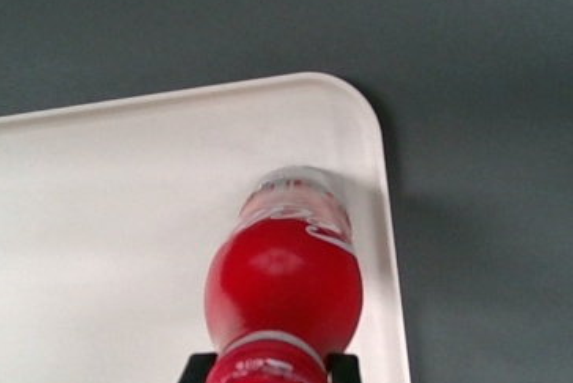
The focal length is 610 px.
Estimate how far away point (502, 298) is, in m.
0.29
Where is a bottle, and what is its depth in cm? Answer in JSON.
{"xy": [284, 286], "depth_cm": 16.2}
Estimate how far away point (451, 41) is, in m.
0.28
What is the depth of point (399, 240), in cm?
29.7
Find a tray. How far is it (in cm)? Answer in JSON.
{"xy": [0, 273], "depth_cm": 32.2}
